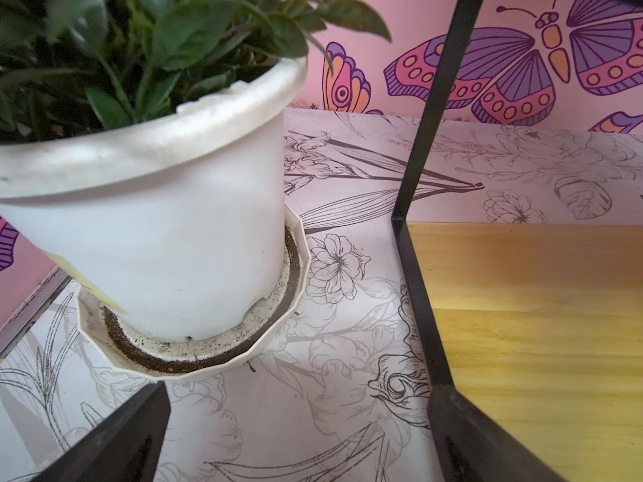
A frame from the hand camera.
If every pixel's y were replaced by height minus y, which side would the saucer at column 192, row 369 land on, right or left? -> Left
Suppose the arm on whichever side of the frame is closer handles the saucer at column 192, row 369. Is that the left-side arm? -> Yes
